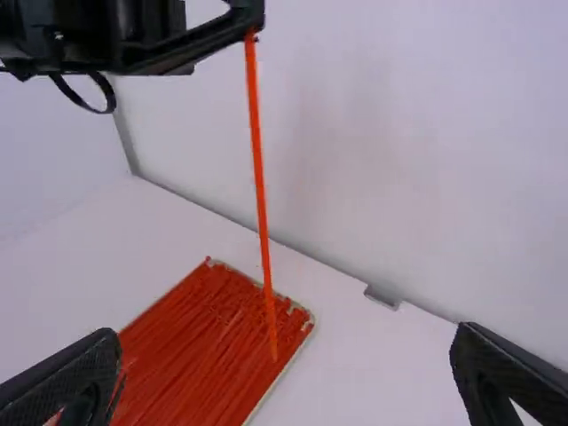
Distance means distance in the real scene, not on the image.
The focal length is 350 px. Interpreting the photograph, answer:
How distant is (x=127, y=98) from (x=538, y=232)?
0.881 metres

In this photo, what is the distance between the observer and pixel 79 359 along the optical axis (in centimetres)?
7.6

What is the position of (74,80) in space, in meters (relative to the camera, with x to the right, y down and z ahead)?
(-0.466, -0.302, 0.761)

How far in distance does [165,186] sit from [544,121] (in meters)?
0.838

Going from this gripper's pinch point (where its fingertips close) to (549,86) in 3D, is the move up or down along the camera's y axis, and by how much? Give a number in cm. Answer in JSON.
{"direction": "up", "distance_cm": 18.2}

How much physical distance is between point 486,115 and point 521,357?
448mm

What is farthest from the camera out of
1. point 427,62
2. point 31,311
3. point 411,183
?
point 31,311

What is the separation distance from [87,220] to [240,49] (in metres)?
0.535

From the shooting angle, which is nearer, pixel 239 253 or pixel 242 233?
pixel 239 253

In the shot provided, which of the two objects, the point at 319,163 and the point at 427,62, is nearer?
the point at 427,62

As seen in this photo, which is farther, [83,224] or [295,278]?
[83,224]

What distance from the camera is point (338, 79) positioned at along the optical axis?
523 mm

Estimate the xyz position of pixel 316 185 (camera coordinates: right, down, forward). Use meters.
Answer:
(0.058, -0.060, 0.649)

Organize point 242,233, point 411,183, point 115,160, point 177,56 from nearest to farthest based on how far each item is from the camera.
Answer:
point 177,56, point 411,183, point 242,233, point 115,160

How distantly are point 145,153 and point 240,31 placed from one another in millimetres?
833

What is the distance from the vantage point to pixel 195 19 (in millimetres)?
617

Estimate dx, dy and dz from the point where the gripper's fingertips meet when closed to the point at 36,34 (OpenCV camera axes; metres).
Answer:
(-0.120, -0.122, 0.070)

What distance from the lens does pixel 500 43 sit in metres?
0.393

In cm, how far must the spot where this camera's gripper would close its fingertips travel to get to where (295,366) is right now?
48.6

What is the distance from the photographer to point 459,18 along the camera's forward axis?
1.316 ft

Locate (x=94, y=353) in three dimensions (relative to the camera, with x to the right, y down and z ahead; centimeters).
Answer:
(-4.5, 3.3, 8.2)

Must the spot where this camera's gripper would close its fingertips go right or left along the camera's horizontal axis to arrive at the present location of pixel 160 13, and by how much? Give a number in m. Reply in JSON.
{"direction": "left", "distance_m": 0.068}

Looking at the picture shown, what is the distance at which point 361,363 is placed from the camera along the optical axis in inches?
21.41

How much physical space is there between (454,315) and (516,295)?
115 millimetres

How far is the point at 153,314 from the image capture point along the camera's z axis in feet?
1.973

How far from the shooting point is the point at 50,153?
0.767m

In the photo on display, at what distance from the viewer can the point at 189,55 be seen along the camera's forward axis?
183 millimetres
